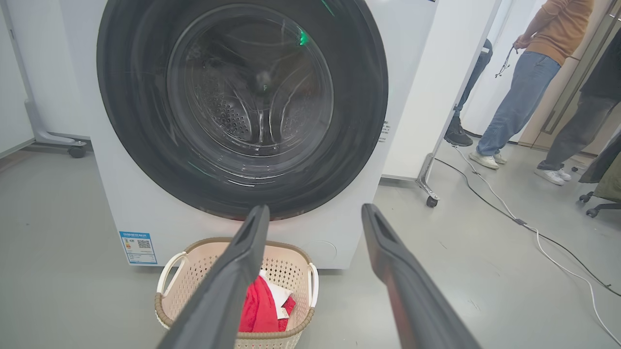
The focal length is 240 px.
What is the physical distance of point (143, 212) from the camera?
48.5cm

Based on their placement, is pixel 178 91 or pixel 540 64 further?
pixel 540 64

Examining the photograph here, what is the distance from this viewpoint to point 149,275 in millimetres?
541

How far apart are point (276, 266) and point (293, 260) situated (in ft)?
0.159

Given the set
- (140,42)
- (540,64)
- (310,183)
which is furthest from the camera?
(540,64)

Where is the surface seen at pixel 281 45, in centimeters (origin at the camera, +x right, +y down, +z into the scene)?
(-5.1, -23.4, 39.0)

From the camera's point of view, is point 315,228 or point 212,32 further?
point 315,228

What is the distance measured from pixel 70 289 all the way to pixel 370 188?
0.657 meters

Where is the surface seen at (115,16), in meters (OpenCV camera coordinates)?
(-0.265, -0.229, 0.302)

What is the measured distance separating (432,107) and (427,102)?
3.3cm

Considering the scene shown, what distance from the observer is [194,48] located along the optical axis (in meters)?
0.373

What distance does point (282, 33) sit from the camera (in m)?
0.377

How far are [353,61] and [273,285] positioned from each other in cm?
46.5

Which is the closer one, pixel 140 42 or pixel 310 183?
pixel 140 42

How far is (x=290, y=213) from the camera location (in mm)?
485

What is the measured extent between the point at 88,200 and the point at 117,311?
41.1cm

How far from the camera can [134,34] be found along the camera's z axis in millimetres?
320

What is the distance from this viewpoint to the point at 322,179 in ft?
1.554

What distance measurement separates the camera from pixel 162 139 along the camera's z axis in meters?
0.403

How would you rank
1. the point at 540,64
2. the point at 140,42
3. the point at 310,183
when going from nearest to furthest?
1. the point at 140,42
2. the point at 310,183
3. the point at 540,64

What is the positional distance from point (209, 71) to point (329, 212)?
0.361m

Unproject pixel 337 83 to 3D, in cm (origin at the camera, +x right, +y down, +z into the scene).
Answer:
(4.3, -17.4, 40.4)

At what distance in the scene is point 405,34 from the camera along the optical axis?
393 millimetres
